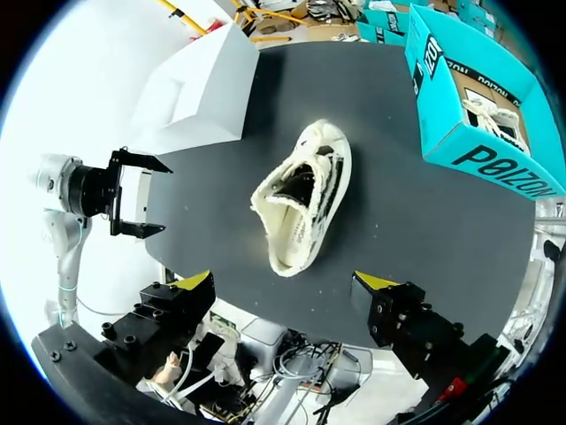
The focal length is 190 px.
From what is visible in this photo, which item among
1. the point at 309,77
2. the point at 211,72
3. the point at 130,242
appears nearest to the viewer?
the point at 211,72

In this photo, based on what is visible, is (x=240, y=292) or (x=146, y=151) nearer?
(x=240, y=292)

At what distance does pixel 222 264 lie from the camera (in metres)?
0.401

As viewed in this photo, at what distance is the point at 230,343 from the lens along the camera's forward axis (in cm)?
135.8

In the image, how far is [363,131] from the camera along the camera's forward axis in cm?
29.5

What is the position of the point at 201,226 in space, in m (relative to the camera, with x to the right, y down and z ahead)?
(-0.204, 0.039, 0.429)

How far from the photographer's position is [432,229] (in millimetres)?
244

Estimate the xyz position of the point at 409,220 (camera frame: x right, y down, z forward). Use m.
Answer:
(0.212, 0.016, 0.263)

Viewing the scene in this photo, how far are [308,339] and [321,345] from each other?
92 millimetres

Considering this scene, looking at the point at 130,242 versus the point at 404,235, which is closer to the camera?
the point at 404,235

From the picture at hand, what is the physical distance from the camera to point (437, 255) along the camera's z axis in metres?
0.238

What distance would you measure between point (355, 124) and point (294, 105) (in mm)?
133

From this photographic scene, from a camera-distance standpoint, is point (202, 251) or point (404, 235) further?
point (202, 251)

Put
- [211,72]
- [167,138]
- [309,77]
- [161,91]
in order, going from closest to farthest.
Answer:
[211,72], [309,77], [167,138], [161,91]

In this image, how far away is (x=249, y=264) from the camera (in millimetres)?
373

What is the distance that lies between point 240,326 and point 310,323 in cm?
131.8

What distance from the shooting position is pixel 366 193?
11.55 inches

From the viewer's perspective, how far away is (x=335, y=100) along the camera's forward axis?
0.314 meters

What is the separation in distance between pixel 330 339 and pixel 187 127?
517 mm

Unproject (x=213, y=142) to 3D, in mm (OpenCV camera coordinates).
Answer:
(-172, -167, 413)

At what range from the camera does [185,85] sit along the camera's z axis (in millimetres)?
496

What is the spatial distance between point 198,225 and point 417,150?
0.504m

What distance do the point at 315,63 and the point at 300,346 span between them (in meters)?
1.294
